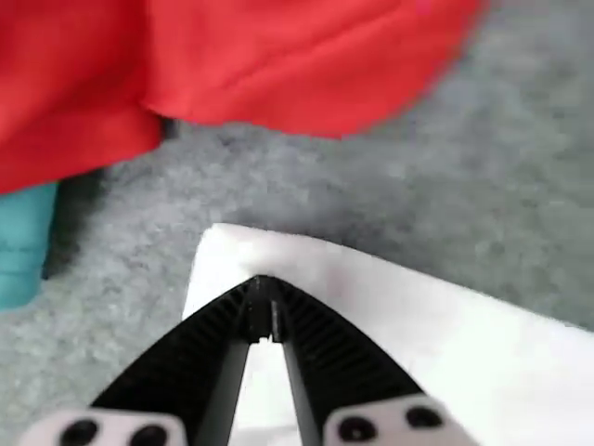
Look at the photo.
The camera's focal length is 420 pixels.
(1) Estimate the camera's range to the point at x=537, y=197. [mm]
Solution: 121
(2) Estimate the camera's range to the teal shirt at x=24, y=242. [mm]
Solution: 102
(3) Estimate the camera's range to the point at x=470, y=294. [mm]
Solution: 132
(4) Estimate the camera's range to the point at x=357, y=241. [mm]
Solution: 125
(5) Estimate the camera's range to the red shirt at x=231, y=56. [mm]
Solution: 71
(6) Estimate the camera's range to the point at x=225, y=345. [mm]
Solution: 98
